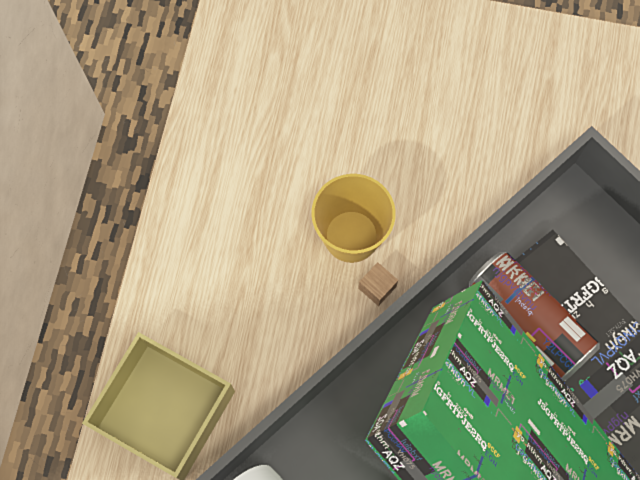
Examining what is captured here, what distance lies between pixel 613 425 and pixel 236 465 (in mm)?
373

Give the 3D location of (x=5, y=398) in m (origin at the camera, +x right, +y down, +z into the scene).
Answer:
(-0.492, 0.248, 1.559)

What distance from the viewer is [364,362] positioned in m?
1.029

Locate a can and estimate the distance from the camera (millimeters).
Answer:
(538, 314), 961 millimeters

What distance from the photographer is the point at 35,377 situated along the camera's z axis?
1.640m

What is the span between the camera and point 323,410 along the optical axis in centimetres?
101.5

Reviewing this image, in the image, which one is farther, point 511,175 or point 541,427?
point 511,175

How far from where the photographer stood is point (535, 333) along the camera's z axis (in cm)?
96.2

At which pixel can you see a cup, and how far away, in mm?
(353, 216), 1076 mm

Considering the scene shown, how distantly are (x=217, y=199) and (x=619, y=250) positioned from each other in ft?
1.430

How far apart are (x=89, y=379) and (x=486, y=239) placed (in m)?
0.844

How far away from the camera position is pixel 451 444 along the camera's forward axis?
70.9cm

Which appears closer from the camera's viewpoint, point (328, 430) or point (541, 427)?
point (541, 427)

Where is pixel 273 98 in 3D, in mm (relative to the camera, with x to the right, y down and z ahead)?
(-52, -159, 1122)

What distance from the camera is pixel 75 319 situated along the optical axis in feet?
5.474

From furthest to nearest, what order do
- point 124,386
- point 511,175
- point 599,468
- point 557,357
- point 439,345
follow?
point 511,175 → point 124,386 → point 557,357 → point 599,468 → point 439,345

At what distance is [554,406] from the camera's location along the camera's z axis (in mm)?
844

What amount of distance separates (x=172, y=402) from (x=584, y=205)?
48.6 cm

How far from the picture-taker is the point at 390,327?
102.8 cm
